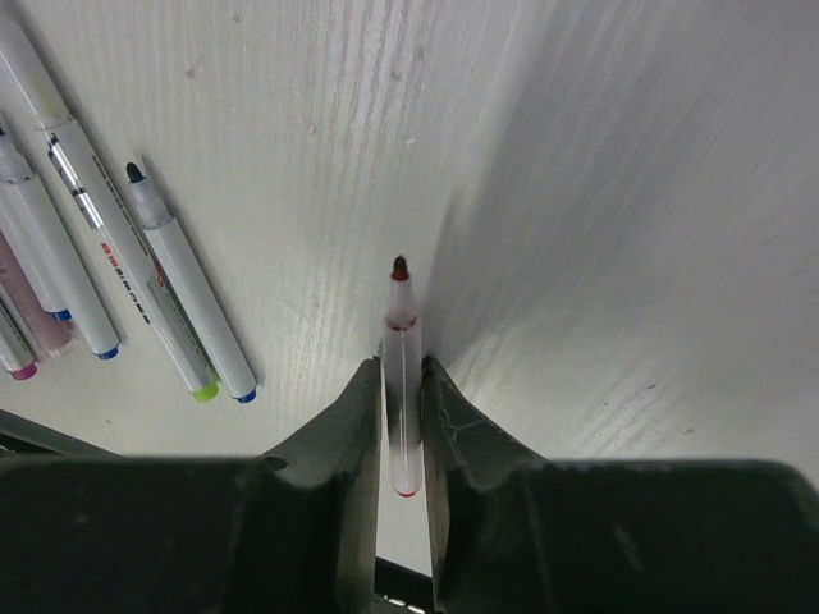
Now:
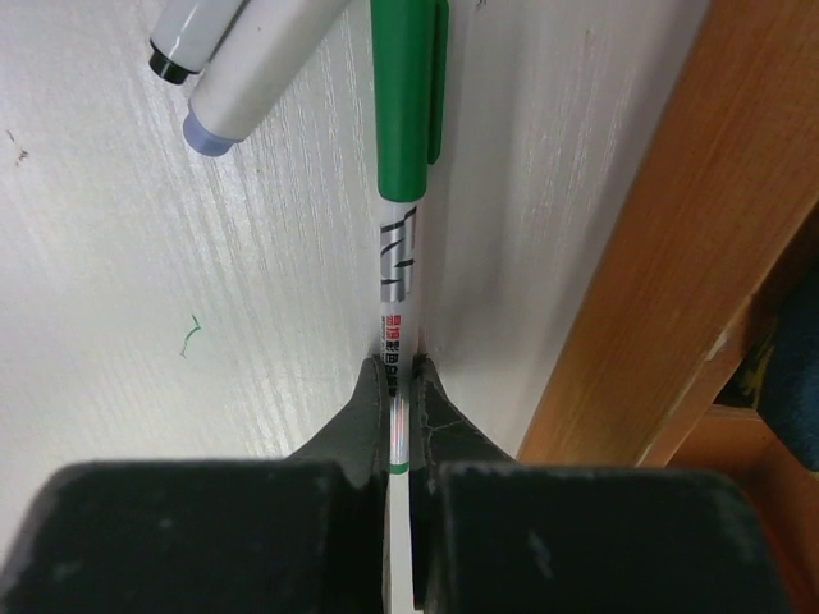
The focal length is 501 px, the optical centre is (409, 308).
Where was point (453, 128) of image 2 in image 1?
out of view
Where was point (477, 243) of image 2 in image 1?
out of view
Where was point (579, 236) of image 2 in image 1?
out of view
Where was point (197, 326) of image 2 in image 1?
out of view
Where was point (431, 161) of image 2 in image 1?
out of view
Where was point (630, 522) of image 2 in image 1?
on the gripper
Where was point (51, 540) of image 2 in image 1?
on the gripper
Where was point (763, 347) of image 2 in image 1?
out of view
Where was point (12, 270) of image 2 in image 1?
out of view
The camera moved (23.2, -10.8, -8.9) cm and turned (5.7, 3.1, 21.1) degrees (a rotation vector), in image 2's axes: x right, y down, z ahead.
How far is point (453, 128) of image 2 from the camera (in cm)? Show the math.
In image 1: out of view, so can't triangulate
Depth by eye ≈ 10.9 cm
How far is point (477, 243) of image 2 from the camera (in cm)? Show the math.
In image 1: out of view, so can't triangulate
Depth by eye ≈ 12.7 cm
